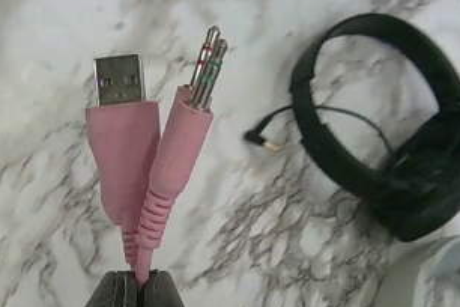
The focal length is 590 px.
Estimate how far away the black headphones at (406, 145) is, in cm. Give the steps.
Real size ~ 15.9 cm
Endpoints: (325, 34), (455, 213)
Apparent size = sqrt((455 - 325)**2 + (213 - 34)**2) = 221 px
Depth = focal length * real size / apparent size = 590 * 15.9 / 221 = 42.4 cm
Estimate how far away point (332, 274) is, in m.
0.419
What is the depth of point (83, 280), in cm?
31.9
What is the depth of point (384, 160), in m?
0.458
